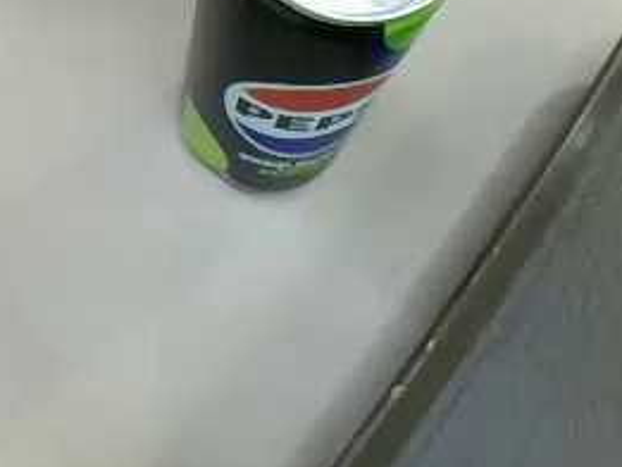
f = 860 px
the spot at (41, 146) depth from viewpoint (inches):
10.0
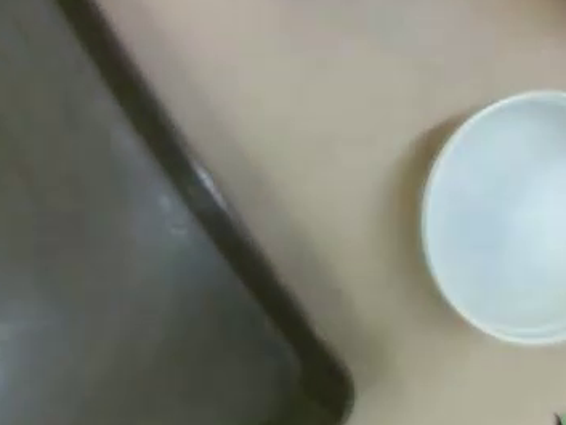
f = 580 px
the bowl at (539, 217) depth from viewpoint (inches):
11.1
